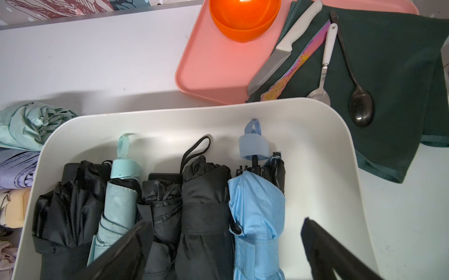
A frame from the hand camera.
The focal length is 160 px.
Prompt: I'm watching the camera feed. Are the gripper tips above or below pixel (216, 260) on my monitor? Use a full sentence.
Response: The gripper tips appear above pixel (216, 260) in the camera image.

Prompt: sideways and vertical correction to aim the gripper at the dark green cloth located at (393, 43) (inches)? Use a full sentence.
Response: For the TCP to aim directly at the dark green cloth located at (393, 43), the required in-plane correction is 10.5 inches to the right and 4.1 inches up.

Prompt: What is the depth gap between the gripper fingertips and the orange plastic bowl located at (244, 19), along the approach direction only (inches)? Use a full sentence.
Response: Looking down the gripper's axis, the fingertips are behind the orange plastic bowl by 10.8 inches.

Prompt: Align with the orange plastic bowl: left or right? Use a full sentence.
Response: Relative to my fingers, the orange plastic bowl is on my right.

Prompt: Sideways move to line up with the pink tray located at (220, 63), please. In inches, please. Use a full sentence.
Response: Relative to the jaws, the side-to-side position of the pink tray is 0.4 inches to the left.

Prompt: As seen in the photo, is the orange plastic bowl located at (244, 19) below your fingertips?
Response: No.

